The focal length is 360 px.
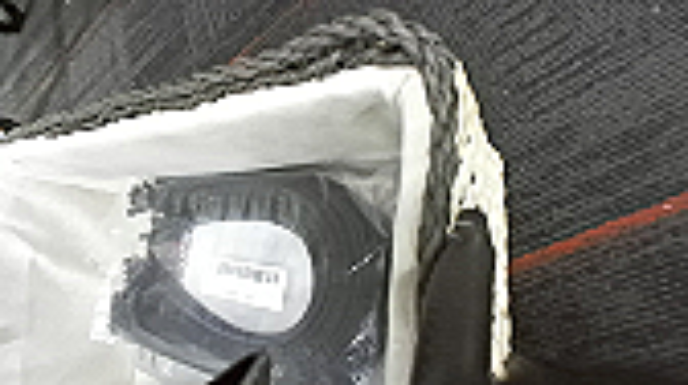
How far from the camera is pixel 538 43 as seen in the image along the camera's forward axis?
0.839 ft

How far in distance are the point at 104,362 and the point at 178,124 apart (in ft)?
0.96

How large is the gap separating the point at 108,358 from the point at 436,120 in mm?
390

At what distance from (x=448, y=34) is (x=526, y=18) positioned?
2.22 inches

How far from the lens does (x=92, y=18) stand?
0.63 m

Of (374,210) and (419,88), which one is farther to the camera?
(374,210)

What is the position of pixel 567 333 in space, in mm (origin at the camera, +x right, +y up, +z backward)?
(145, -86, -221)

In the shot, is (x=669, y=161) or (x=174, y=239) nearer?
(x=669, y=161)

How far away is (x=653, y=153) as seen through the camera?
21.3 cm

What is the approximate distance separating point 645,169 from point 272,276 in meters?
0.24

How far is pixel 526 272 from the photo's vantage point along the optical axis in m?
0.24

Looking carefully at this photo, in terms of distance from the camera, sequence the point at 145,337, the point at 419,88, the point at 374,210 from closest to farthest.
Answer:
the point at 419,88 < the point at 374,210 < the point at 145,337

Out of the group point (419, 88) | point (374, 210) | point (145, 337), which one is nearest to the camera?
point (419, 88)

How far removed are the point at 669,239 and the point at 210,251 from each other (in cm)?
29.8

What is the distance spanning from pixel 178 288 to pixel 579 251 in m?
0.29

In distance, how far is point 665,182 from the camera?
0.21 m

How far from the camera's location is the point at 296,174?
0.788 ft

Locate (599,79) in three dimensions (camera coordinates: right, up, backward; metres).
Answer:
(0.174, 0.076, -0.233)

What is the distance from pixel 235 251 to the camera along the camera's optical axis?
0.871 feet

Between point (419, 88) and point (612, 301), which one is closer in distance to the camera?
point (419, 88)

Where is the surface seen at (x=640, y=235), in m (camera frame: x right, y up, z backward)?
(0.181, -0.024, -0.210)

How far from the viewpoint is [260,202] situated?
255 millimetres

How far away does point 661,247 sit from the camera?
0.669 ft
